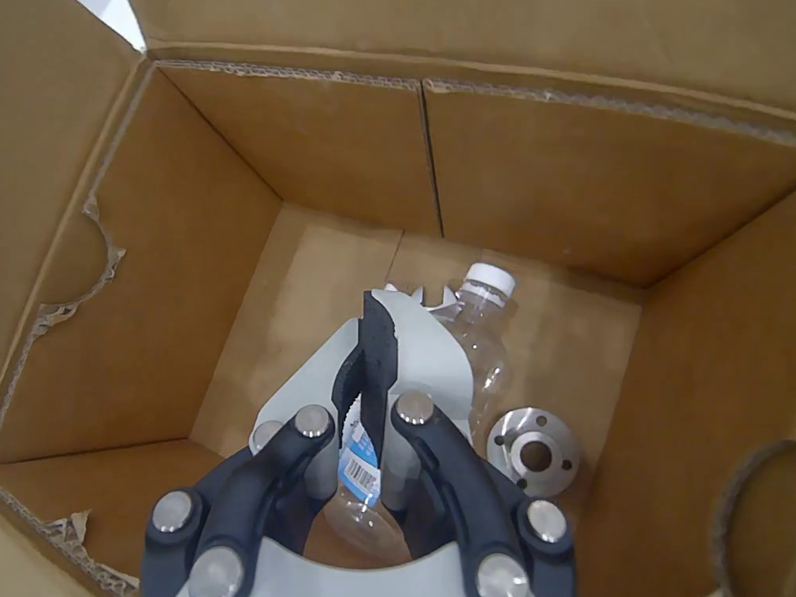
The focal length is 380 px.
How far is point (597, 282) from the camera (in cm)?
25.0
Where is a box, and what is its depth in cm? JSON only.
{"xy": [646, 119], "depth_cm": 11.9}
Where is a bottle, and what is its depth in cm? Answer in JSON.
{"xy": [474, 319], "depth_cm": 27.1}
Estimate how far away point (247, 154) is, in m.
0.264
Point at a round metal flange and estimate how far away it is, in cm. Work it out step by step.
Location: (530, 446)
Endpoints: (499, 420), (571, 479)
Span in the image = √((571 - 499)² + (479 - 420)²) = 93 px
True span ≈ 5.5 cm
Distance from the camera = focal length · true span / span in the image = 380 · 5.5 / 93 = 22.5 cm
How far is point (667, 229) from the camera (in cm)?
17.0
